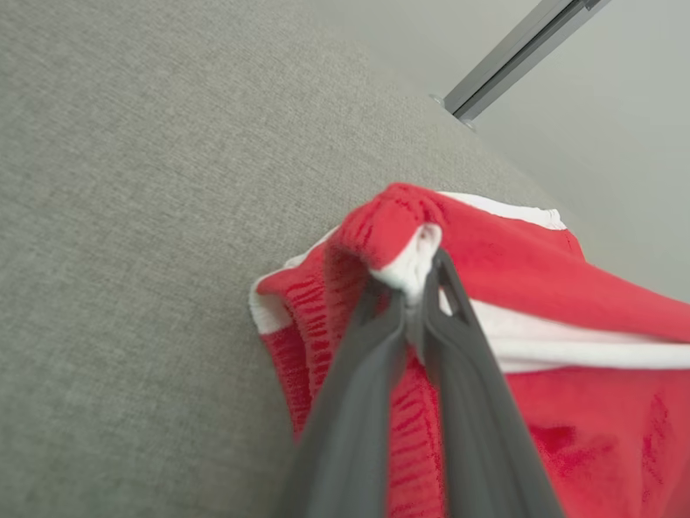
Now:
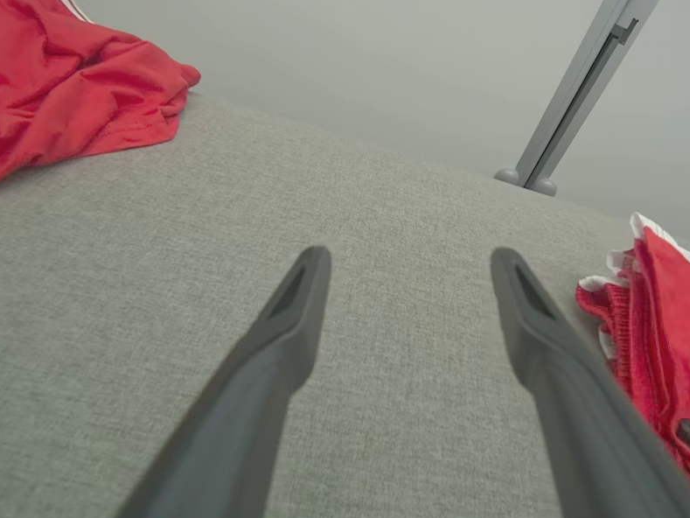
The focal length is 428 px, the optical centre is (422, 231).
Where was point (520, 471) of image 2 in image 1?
hidden
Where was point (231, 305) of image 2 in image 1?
[53, 102]
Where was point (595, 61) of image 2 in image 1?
[557, 16]
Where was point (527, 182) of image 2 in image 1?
[451, 116]
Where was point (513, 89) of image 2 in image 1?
[471, 11]
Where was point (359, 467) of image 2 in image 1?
[179, 339]
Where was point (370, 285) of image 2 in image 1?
[253, 142]
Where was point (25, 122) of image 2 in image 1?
out of view
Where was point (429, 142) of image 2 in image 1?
[366, 34]
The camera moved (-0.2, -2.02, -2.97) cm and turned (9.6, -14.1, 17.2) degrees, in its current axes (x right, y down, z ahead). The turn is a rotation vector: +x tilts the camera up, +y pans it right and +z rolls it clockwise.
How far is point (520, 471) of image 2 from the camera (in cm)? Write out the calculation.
Match in image 1: hidden, so can't triangulate
Depth ~ 18.7 cm
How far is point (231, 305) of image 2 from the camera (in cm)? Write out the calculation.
Match in image 1: (53, 102)
Lens distortion: too large to triangulate
Depth ~ 20.7 cm
